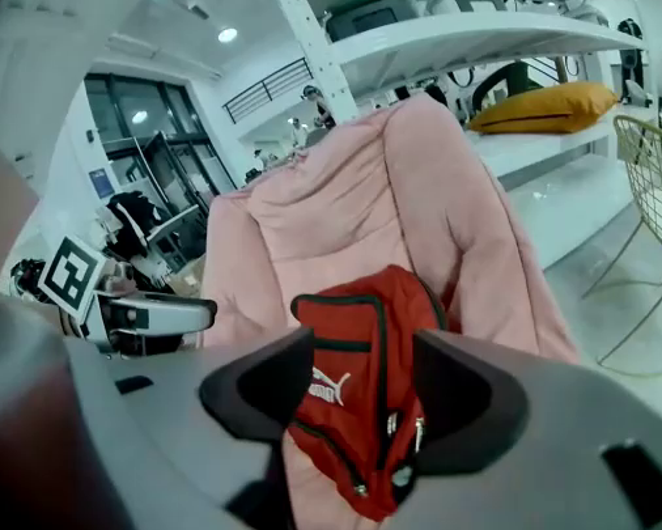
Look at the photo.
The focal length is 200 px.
Where along the depth axis is the spot at (204, 145), counting from the camera? Use millimeters. Use a full sentence. -> The z-distance from the camera to the spot at (204, 145) is 4581 mm.
Work out how far the spot at (508, 135) is from the camera's viewpoint. Use millimeters. Use a full sentence. -> Along the camera's viewing axis, the spot at (508, 135) is 434 mm out.
Which one's further back, the spot at (232, 288) or the spot at (391, 276)? Use a full sentence. -> Of the spot at (232, 288) and the spot at (391, 276), the one farther from the camera is the spot at (232, 288).
